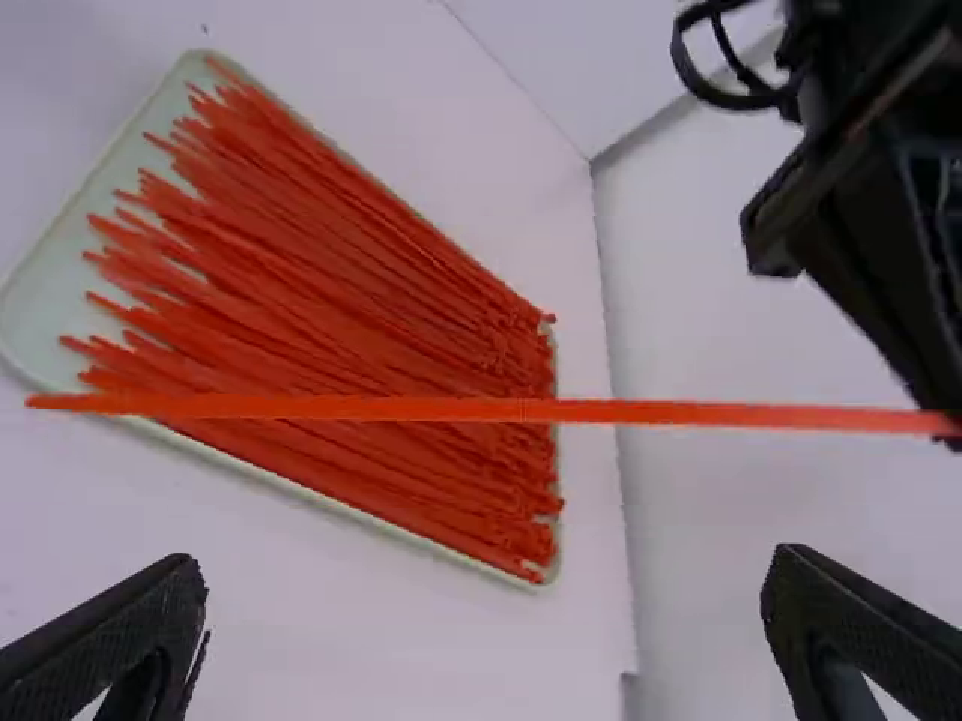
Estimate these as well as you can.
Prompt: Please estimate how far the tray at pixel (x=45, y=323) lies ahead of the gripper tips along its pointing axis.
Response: 16.6 cm

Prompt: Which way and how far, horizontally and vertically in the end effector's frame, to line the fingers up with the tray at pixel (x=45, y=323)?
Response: Left: 19.2 cm, down: 2.1 cm

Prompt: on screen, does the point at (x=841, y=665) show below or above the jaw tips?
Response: Below

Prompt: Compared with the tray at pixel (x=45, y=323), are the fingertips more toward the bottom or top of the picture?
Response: Bottom

